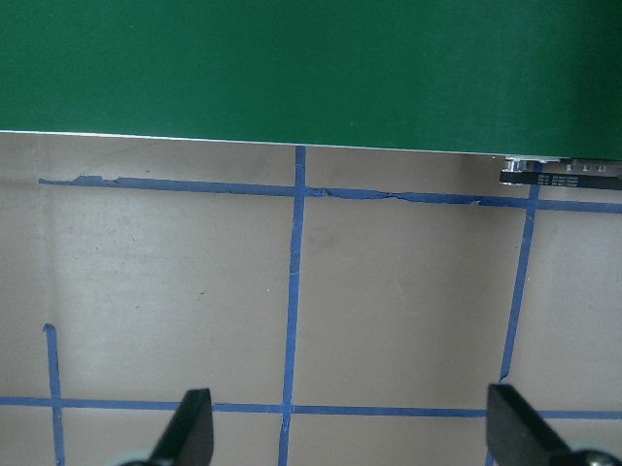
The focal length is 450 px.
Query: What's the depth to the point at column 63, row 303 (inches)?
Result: 18.3 inches
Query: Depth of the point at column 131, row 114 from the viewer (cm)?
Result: 35.4 centimetres
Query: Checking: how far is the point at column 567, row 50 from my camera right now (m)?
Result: 0.362 metres
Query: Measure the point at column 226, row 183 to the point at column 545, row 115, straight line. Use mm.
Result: 289 millimetres
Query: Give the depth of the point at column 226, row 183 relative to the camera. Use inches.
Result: 17.5 inches
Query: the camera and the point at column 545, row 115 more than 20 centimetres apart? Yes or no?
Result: yes
